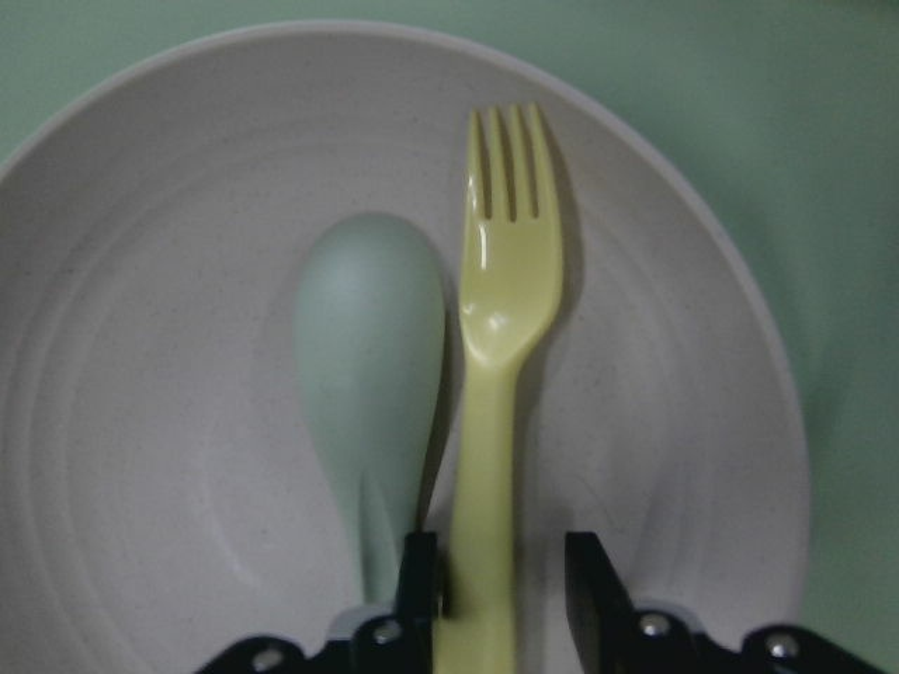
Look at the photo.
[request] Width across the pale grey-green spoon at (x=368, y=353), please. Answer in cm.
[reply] 3.1 centimeters
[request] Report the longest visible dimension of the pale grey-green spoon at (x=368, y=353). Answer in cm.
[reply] 8.6 centimeters
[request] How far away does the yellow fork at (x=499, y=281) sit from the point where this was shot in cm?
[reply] 14.8 centimeters
